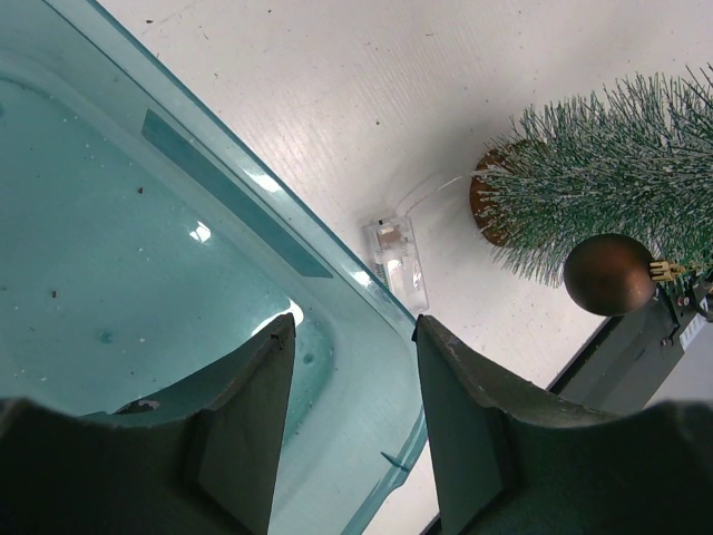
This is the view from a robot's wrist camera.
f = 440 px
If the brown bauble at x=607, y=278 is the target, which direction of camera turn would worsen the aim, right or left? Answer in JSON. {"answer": "left"}
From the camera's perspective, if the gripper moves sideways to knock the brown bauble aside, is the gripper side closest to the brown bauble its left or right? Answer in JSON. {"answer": "right"}
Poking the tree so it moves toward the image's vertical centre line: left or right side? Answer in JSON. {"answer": "right"}
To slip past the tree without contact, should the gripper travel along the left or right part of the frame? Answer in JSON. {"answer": "left"}
